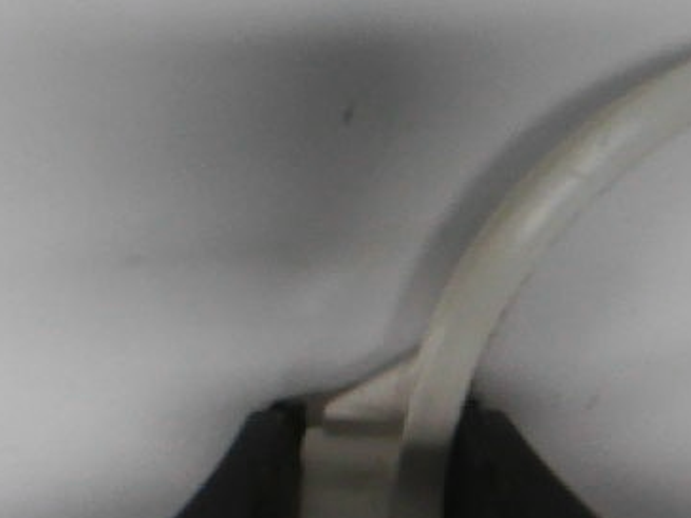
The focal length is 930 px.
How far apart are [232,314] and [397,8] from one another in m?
0.045

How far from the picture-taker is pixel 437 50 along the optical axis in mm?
122

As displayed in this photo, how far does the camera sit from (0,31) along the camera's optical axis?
116 mm

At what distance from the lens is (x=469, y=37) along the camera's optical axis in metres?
0.123

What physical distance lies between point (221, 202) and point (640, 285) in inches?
2.31

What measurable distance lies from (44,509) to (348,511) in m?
0.039

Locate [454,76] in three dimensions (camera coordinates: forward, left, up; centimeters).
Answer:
(12.3, -1.4, 2.4)

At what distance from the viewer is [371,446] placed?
0.386ft

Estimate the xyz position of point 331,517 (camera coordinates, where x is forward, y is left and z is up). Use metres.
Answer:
(0.117, 0.002, -0.033)

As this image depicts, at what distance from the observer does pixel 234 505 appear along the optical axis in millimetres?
94

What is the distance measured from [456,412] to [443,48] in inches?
1.87

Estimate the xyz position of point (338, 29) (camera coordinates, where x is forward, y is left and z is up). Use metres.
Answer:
(0.121, 0.001, 0.030)

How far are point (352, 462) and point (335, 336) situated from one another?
0.055 ft

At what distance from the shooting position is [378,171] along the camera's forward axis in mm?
123

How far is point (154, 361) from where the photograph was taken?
122mm

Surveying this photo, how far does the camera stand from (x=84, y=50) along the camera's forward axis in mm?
117

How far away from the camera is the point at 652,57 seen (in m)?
0.125

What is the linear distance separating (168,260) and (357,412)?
3.2 centimetres
